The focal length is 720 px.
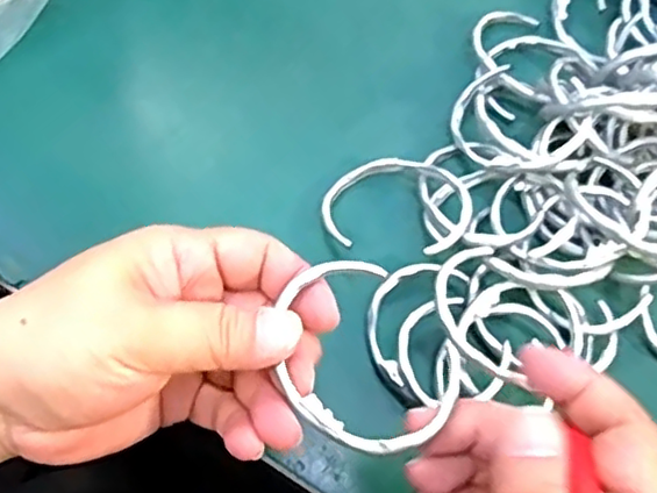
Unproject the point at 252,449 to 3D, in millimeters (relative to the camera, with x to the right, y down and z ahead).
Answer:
(-25, 67, 237)

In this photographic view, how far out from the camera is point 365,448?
9.13 inches

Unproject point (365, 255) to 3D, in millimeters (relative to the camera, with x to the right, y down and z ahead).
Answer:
(17, 4, 344)

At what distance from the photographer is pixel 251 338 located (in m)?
0.23

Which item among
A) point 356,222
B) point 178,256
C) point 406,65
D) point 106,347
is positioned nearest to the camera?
point 106,347

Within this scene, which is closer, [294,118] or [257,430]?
[257,430]

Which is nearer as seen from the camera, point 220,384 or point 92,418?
point 92,418

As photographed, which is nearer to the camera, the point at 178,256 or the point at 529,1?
the point at 178,256

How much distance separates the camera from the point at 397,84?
389 mm

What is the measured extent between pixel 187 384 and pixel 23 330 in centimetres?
6.6

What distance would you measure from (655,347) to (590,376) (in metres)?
0.13

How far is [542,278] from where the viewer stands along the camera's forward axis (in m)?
0.32

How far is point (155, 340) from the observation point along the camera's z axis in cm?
22.0

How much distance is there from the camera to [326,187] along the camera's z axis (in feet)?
1.15

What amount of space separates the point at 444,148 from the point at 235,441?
0.634 feet

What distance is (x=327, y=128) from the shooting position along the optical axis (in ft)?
1.22

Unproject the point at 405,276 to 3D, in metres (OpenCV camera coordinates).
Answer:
(0.035, 0.013, 0.332)

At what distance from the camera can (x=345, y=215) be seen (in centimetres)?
35.3

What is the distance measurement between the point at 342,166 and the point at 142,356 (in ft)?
0.55

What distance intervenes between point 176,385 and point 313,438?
0.239 ft

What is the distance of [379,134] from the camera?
1.216 feet

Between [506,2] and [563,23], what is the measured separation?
0.116ft

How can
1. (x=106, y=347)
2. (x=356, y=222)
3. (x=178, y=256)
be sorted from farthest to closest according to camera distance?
(x=356, y=222), (x=178, y=256), (x=106, y=347)
